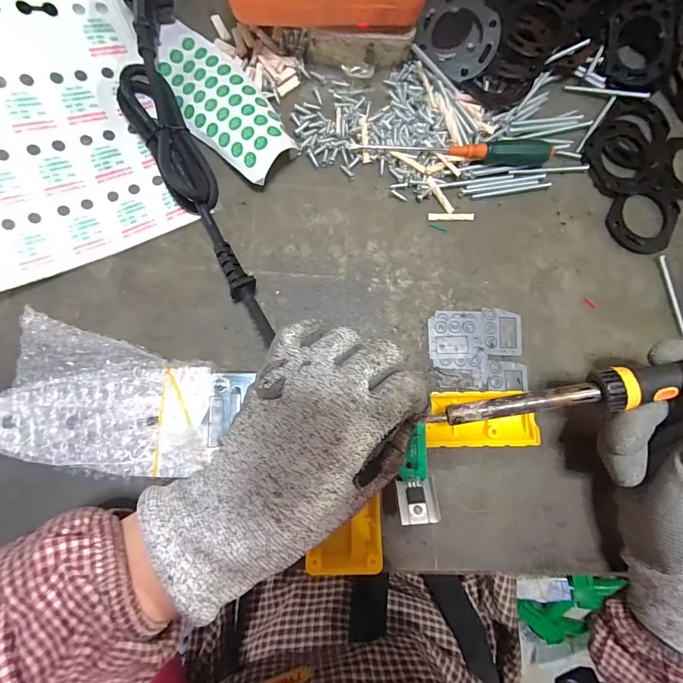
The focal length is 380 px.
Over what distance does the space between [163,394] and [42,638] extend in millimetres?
117

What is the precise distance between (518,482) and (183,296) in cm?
26.7

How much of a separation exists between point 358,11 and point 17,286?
28.5 cm

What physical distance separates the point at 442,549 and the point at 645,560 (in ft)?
0.378

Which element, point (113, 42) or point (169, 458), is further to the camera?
point (113, 42)

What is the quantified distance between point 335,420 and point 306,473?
26 millimetres

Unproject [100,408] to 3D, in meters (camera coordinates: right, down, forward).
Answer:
(-0.143, 0.040, 0.225)

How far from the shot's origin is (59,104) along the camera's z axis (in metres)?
0.256

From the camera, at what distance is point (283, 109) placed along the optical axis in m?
0.284

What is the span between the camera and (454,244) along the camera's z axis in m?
0.283

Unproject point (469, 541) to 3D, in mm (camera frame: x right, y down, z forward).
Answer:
(86, 135, 256)

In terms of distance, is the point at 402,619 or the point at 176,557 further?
the point at 402,619

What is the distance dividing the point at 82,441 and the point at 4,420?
0.162 feet

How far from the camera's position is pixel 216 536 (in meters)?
0.166

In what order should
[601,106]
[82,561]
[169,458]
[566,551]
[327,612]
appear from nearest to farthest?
[82,561]
[169,458]
[566,551]
[601,106]
[327,612]

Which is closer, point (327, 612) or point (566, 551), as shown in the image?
point (566, 551)

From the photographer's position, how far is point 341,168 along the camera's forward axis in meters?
0.282

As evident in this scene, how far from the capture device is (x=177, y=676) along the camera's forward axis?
0.310m

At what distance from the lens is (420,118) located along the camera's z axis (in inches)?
11.17

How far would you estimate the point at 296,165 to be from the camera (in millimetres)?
281

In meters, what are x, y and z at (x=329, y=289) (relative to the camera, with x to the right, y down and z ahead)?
(-0.008, -0.037, 0.273)

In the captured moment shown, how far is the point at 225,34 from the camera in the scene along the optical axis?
285 mm

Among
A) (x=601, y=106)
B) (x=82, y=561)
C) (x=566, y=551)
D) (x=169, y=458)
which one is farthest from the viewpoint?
(x=601, y=106)
